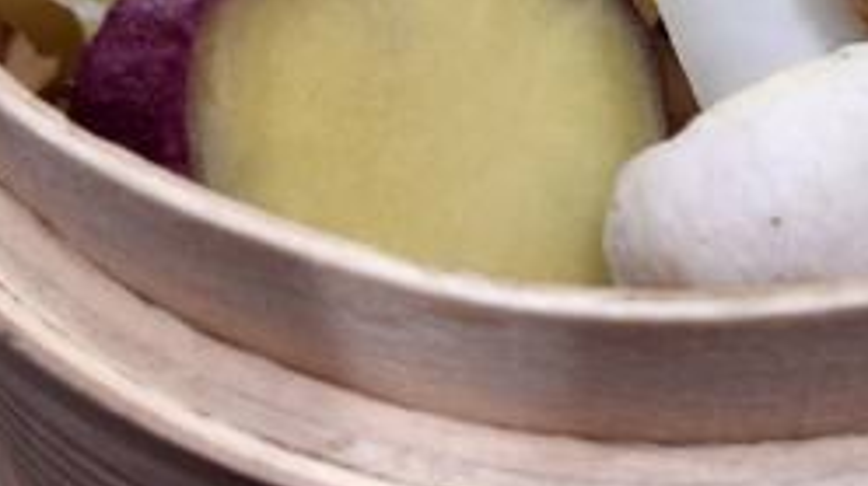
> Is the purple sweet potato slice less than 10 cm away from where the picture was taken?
No.
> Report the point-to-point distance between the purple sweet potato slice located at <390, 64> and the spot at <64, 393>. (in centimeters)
About 3.7 cm.
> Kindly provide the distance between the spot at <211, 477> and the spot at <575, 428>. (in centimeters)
About 2.7 cm.
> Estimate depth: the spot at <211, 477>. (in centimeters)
About 22.8 cm.
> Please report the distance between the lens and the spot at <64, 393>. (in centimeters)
About 23.3 cm.
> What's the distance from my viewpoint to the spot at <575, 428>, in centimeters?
About 22.6 cm.
